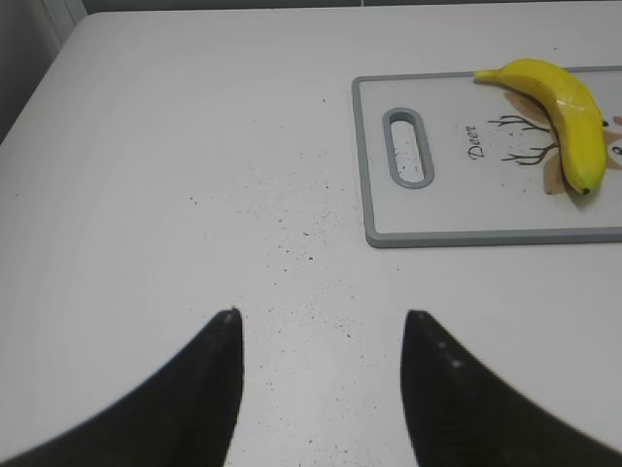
- camera-to-pixel column 344, row 416 distance: 31.5 centimeters
- pixel of the board: column 452, row 202
